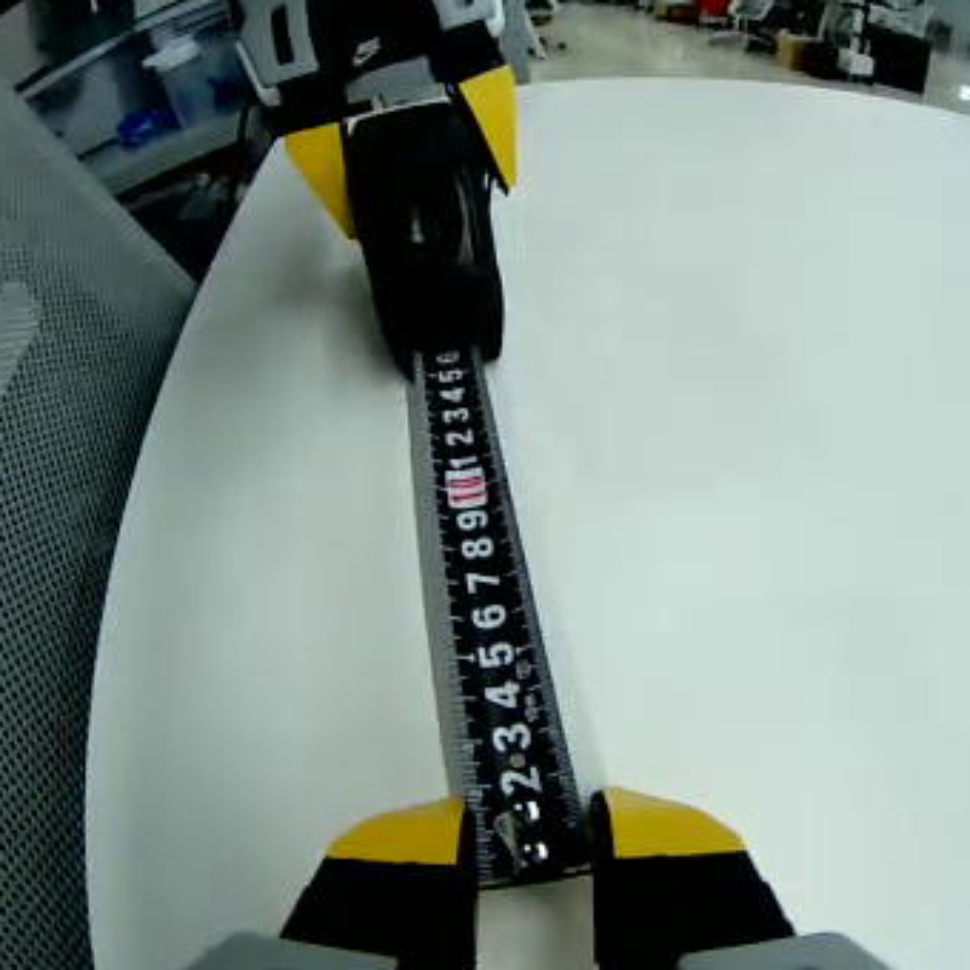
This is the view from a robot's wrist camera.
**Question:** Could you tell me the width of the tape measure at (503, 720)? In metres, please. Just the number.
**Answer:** 0.026

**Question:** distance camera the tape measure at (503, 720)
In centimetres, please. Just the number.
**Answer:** 12.8

